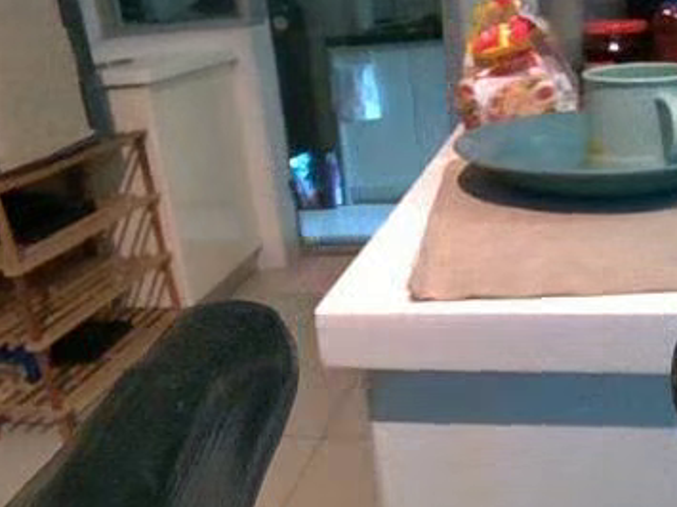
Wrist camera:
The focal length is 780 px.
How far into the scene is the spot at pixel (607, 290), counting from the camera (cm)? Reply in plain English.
The distance from the camera to the spot at pixel (607, 290) is 37.6 centimetres.

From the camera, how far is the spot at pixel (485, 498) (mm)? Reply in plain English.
The camera is separated from the spot at pixel (485, 498) by 428 millimetres.

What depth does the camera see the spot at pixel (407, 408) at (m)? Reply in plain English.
The distance between the lens and the spot at pixel (407, 408) is 0.417 metres.

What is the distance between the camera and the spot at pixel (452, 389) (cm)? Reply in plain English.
From where the picture was taken, the spot at pixel (452, 389) is about 40.3 centimetres away.

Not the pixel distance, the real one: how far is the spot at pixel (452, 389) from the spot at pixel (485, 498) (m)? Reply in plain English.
A straight line from the spot at pixel (452, 389) to the spot at pixel (485, 498) would be 0.074 metres long.

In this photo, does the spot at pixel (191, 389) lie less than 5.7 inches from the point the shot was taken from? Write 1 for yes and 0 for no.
1

